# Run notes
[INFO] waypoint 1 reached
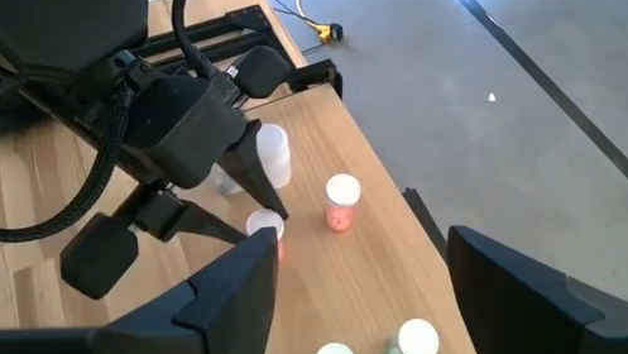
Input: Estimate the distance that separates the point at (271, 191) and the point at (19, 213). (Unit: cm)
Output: 39.9
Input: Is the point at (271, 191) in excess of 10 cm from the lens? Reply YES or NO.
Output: YES.
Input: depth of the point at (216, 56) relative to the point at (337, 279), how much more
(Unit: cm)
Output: 30.4
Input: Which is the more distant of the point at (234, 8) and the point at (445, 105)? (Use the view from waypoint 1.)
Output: point at (445, 105)
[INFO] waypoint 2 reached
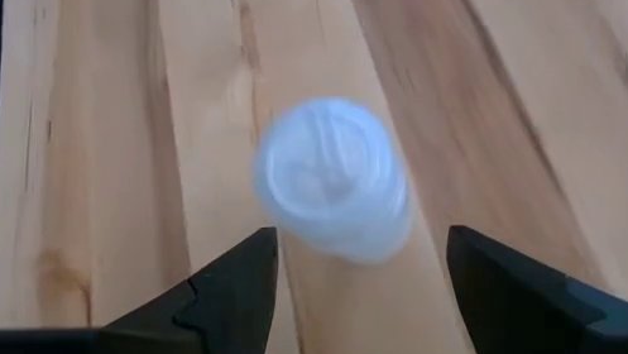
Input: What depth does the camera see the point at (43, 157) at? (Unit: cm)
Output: 19.1
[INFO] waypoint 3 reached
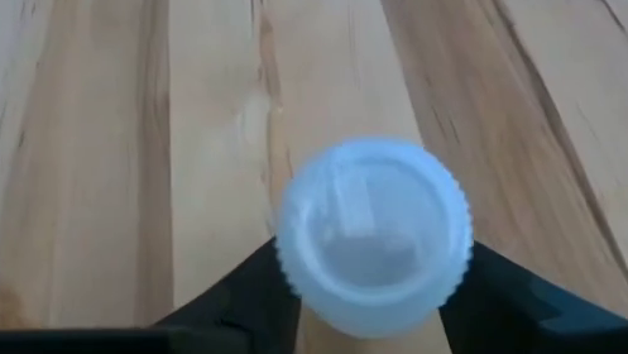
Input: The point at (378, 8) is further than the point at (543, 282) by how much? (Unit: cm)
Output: 8.2
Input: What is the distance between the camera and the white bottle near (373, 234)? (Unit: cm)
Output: 7.2
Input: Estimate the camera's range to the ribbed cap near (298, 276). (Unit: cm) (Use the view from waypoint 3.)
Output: 7.5
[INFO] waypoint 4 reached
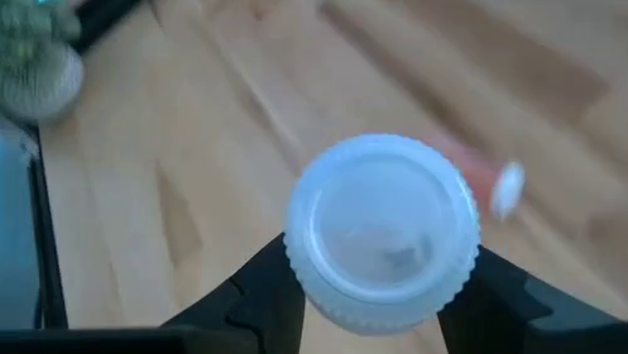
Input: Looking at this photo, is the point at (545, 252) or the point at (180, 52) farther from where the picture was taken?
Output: point at (180, 52)
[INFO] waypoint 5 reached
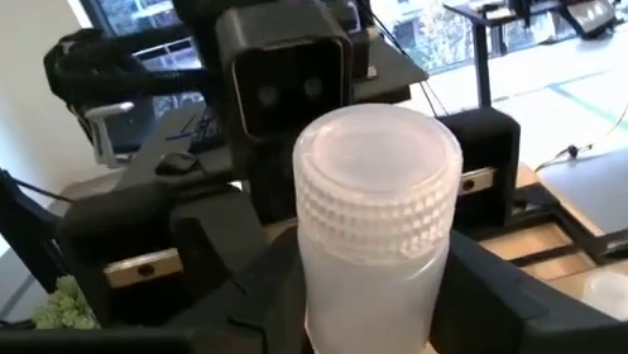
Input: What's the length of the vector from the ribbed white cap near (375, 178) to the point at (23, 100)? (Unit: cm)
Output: 375.8
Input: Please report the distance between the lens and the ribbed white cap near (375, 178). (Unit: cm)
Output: 7.4
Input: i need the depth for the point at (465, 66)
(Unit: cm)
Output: 355.5
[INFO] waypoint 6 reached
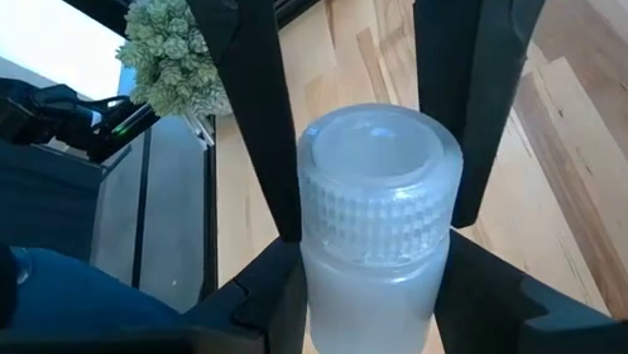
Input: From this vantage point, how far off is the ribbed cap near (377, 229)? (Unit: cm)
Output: 7.4
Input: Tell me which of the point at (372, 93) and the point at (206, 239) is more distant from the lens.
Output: point at (206, 239)
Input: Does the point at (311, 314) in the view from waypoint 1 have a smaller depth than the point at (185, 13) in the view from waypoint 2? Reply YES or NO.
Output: NO.
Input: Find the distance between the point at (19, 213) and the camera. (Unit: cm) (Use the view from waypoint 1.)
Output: 52.4
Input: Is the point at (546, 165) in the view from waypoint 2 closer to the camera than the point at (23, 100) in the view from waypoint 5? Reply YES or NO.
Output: YES.
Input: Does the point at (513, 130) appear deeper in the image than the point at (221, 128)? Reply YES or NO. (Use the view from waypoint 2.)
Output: NO.
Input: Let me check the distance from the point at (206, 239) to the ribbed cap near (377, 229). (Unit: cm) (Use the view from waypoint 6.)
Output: 40.5
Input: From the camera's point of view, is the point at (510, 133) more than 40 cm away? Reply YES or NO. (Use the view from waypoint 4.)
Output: NO.
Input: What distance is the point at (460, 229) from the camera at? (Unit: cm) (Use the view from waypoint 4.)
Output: 7.2
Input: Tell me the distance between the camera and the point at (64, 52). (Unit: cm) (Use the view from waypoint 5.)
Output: 232.1
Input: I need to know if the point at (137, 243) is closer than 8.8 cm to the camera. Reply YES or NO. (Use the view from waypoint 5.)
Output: NO.
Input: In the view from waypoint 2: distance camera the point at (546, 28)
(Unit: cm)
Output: 14.2
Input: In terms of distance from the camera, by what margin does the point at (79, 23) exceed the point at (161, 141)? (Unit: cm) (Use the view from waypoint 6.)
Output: 36.4
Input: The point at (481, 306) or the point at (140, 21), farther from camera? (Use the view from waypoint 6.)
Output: point at (140, 21)
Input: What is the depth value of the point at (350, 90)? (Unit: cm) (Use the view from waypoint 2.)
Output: 15.7
